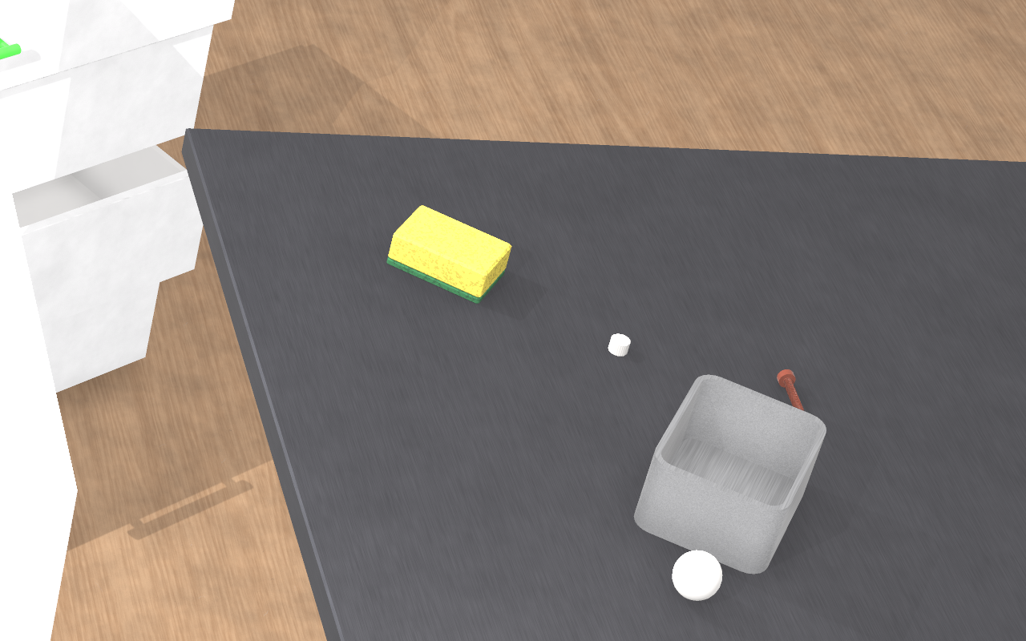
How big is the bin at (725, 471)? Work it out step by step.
Real span ≈ 12.2 cm
Edge pixels: (658, 443), (798, 502)
Apparent span = √((798 − 658)² + (502 − 443)²) = 152 px
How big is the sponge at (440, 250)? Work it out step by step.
Real span ≈ 10.0 cm
Edge pixels: (396, 231), (500, 277)
Apparent span = √((500 − 396)² + (277 − 231)²) = 114 px
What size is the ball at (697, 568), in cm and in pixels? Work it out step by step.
Real span ≈ 3.9 cm
Edge pixels: (697, 550), (697, 600)
Apparent span = 600 − 550 = 50 px
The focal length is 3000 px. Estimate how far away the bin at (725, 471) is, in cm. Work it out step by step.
Depth = focal length × real span / apparent span = 3000 × 12.2 / 152 = 240.8 cm
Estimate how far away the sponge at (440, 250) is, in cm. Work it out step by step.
Depth = focal length × real span / apparent span = 3000 × 10.0 / 114 = 263.2 cm
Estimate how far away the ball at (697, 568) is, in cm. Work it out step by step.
Depth = focal length × real span / apparent span = 3000 × 3.9 / 50 = 234.0 cm
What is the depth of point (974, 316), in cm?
279.8
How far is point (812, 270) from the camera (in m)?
2.80
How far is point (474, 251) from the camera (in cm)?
264.0
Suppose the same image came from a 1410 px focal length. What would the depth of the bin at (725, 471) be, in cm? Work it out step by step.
Depth = focal length × real span / apparent span = 1410 × 12.2 / 152 = 113.2 cm
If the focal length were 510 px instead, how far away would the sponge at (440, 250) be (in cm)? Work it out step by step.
Depth = focal length × real span / apparent span = 510 × 10.0 / 114 = 44.7 cm
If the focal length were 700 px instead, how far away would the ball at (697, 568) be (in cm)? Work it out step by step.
Depth = focal length × real span / apparent span = 700 × 3.9 / 50 = 54.6 cm
